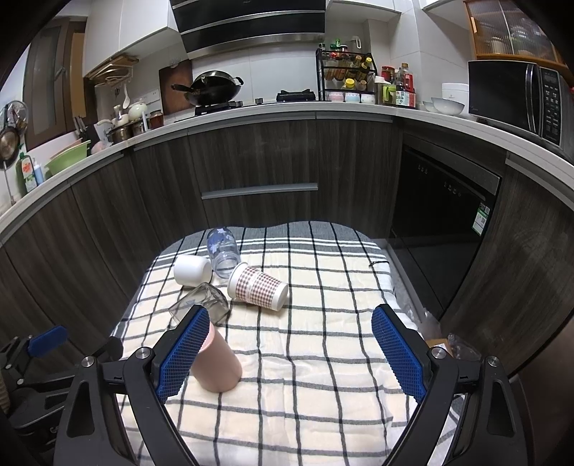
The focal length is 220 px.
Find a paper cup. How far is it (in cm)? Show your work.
Position in the image: (250, 285)
Edges: (230, 276), (283, 303)
Size in the image = √((283 - 230)² + (303 - 276)²) = 59 px
Actual size ≈ 10.5 cm
Distance = focal length · actual size / size in the image = 220 · 10.5 / 59 = 39.2 cm
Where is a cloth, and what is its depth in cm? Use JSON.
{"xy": [318, 395], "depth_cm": 25.6}
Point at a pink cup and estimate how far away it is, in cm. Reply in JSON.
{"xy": [216, 367], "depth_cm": 23.8}
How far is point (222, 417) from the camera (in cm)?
22.8
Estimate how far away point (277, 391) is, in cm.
26.5
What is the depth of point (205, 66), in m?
1.08
